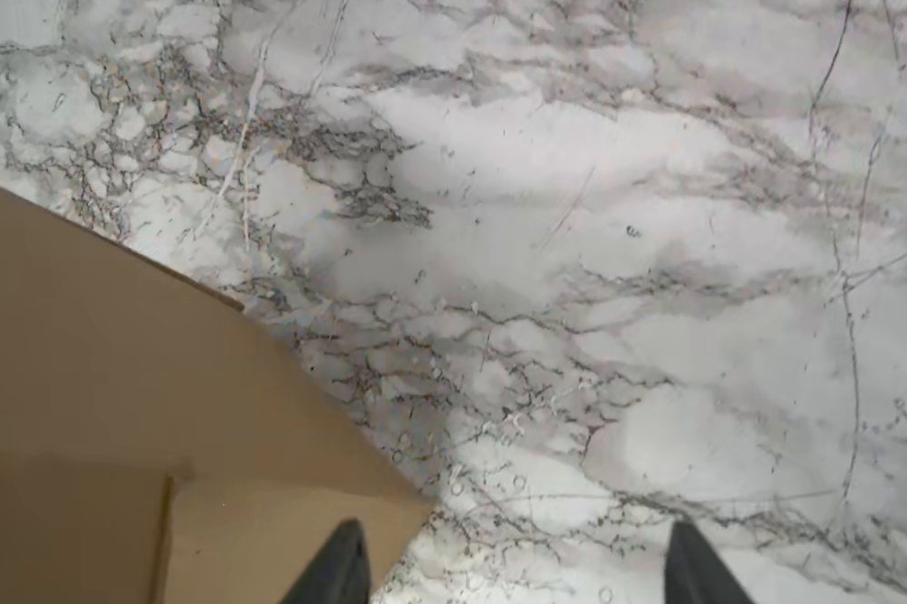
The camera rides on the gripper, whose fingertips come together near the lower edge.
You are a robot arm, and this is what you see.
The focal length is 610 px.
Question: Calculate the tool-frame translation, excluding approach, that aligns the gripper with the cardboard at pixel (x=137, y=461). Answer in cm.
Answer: 9.2 left, 2.5 down

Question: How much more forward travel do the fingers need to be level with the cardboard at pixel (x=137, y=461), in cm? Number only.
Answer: 4.2

